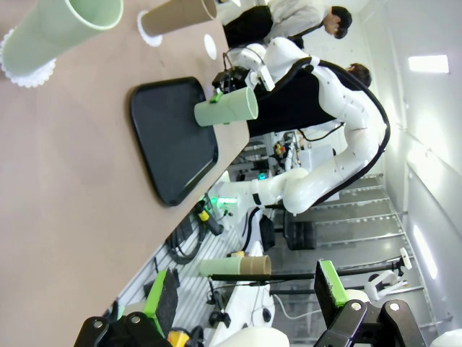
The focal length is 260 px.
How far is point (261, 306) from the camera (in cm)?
128.7
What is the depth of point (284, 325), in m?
2.759
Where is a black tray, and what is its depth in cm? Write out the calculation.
Pixel: (178, 148)
Edge pixels: (161, 82), (190, 191)
Size in pixels = sqrt((190 - 161)**2 + (191 - 82)**2) = 113 px
Physical size ~ 26.5 cm
Depth = focal length * physical size / size in pixels = 260 * 26.5 / 113 = 61.0 cm
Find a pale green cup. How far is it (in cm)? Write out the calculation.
Pixel: (238, 105)
Edge pixels: (194, 112), (256, 102)
Size in pixels = sqrt((256 - 194)**2 + (112 - 102)**2) = 63 px
Physical size ~ 17.1 cm
Depth = focal length * physical size / size in pixels = 260 * 17.1 / 63 = 70.6 cm
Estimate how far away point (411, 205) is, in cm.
338.4
